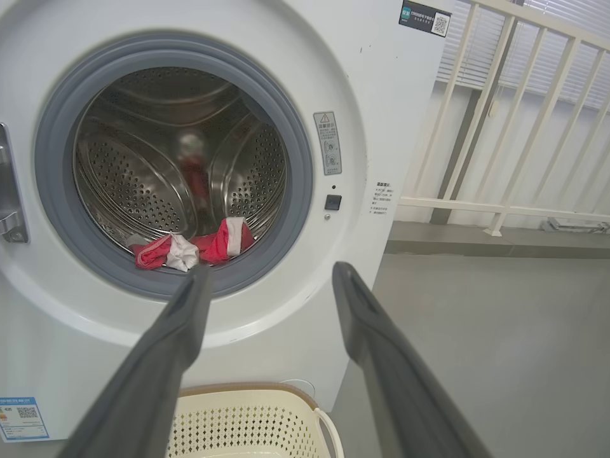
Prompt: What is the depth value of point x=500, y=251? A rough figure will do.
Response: 175 centimeters.

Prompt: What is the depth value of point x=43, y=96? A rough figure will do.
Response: 31 centimeters.

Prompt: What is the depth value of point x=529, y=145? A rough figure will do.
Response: 168 centimeters.

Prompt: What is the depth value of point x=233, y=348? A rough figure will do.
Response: 49 centimeters.

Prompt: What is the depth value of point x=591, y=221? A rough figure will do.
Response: 210 centimeters.

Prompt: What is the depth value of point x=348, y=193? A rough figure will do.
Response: 46 centimeters.

